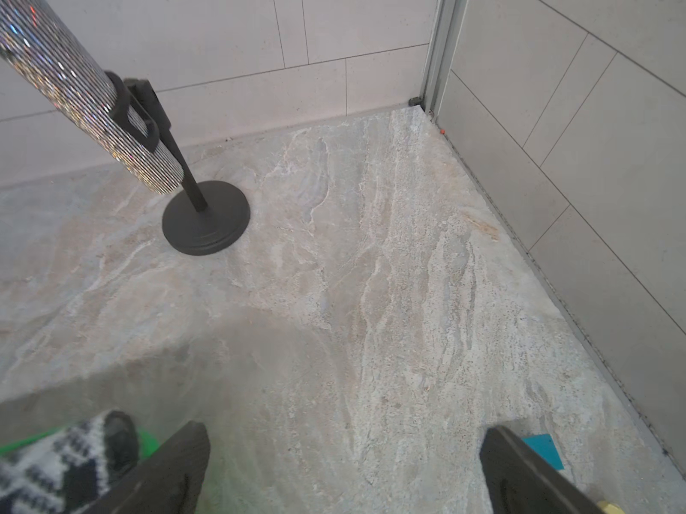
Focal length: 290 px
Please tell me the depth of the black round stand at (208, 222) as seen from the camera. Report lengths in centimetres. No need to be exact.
Roughly 38 cm.
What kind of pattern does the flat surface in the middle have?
Marble-like streaks and veins
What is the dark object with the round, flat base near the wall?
A small stand with a clip
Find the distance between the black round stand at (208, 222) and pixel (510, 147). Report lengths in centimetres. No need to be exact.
Roughly 43 cm.
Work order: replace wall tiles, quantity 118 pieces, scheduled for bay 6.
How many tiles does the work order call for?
The work order calls for 118 pieces.
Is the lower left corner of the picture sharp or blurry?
Somewhat blurry
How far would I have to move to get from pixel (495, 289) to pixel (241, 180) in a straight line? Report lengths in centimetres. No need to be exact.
It's about 38 cm.
